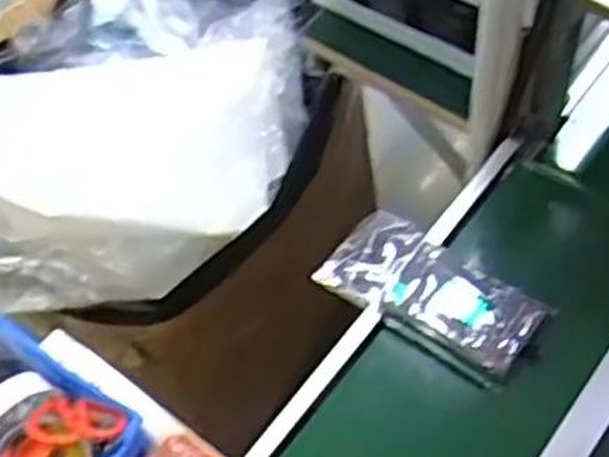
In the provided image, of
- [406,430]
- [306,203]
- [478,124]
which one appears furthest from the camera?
[306,203]

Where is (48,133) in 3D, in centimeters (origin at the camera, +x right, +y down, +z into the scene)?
(-34.6, -12.9, 122.1)

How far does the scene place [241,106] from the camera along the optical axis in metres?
1.22

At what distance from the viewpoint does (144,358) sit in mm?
1148

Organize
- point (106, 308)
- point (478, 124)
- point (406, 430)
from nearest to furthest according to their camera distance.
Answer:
point (406, 430), point (478, 124), point (106, 308)

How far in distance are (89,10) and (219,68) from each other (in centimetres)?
28.7

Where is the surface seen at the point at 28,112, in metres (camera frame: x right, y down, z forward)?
(-0.365, -0.154, 1.199)

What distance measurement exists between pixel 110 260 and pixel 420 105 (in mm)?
430

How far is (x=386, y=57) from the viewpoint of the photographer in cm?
108.2

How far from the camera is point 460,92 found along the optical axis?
40.99 inches

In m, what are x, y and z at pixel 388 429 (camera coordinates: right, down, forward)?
(0.073, 0.175, 0.744)

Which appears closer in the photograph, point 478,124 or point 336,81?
point 478,124

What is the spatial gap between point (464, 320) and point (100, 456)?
342mm

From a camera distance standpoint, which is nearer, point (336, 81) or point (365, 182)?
point (336, 81)

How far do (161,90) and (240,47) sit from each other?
13.0 centimetres

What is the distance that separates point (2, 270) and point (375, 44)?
519 mm

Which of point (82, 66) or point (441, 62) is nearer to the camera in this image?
point (441, 62)

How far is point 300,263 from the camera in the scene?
4.075ft

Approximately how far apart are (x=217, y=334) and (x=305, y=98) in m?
0.36

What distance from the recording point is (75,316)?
1.11m

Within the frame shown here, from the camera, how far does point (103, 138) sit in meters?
1.25

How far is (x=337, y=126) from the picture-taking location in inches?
46.53

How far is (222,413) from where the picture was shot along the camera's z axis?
1263 millimetres
